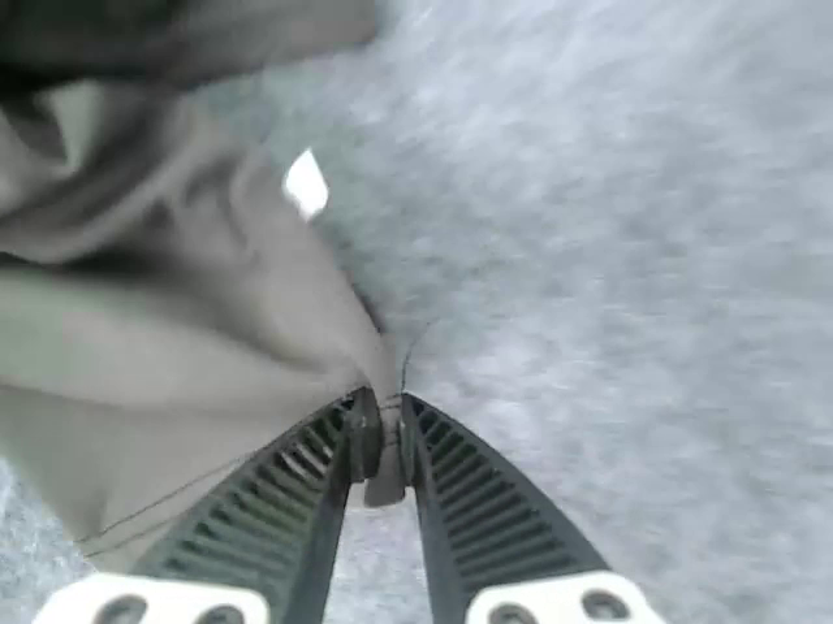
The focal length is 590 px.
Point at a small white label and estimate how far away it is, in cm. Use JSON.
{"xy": [305, 181], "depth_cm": 18.4}
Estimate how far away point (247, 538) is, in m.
0.078
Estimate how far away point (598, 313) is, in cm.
19.9
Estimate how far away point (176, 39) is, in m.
0.150
